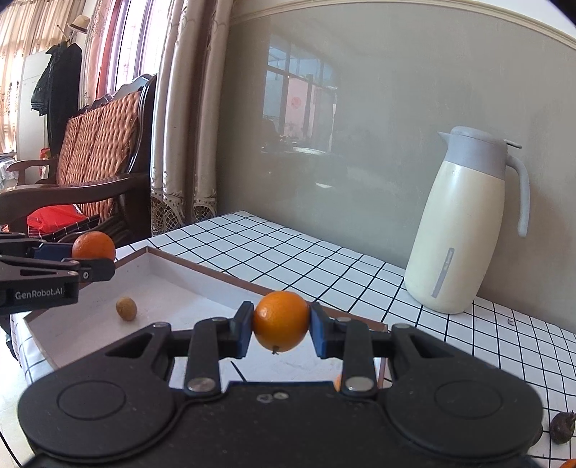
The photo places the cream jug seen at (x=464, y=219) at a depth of 12 inches.
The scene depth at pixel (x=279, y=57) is 21 inches.
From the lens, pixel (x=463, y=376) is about 2 inches away.
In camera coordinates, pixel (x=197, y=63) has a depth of 22 inches.
